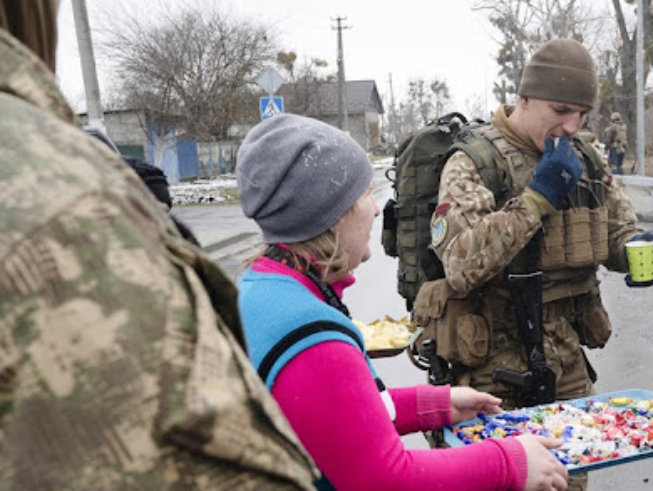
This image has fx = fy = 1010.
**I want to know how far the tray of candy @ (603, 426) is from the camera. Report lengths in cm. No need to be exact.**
205 centimetres

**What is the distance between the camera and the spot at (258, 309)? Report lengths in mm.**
1587 millimetres

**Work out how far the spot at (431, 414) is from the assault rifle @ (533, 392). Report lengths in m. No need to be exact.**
0.48 metres

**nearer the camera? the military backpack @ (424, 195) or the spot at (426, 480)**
The spot at (426, 480)

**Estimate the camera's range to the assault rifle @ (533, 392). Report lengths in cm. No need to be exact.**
242 centimetres

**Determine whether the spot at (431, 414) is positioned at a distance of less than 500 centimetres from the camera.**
Yes

